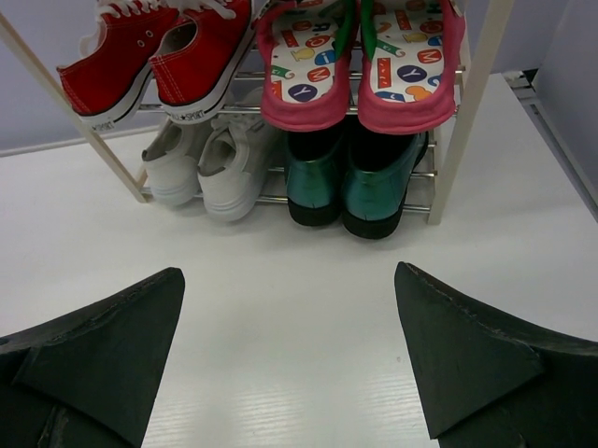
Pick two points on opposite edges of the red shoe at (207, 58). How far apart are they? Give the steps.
Real size ≈ 7.7 cm
Edges: (164, 38), (236, 71)
Apparent size = sqrt((236 - 164)^2 + (71 - 38)^2) = 79 px
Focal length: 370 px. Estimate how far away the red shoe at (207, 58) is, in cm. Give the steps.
Distance from the camera = focal length * real size / apparent size = 370 * 7.7 / 79 = 36.1 cm
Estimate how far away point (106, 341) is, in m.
0.091
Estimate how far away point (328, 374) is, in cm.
41.4
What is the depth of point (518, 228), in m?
0.480
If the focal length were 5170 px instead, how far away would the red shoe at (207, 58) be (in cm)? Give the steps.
Distance from the camera = focal length * real size / apparent size = 5170 * 7.7 / 79 = 503.9 cm
